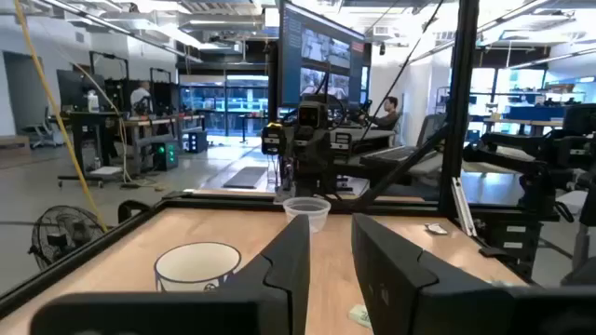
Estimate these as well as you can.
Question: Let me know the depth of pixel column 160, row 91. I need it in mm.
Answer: That's 4454 mm.

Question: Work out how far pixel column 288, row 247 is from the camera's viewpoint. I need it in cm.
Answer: The camera is 7.8 cm from pixel column 288, row 247.

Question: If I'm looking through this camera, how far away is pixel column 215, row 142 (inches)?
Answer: Estimated at 203.7 in.

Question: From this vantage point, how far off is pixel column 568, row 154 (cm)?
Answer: Close to 68.9 cm.

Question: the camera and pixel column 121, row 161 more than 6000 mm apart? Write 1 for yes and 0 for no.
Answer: 0

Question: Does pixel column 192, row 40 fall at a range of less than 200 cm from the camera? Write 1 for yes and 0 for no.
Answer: 0

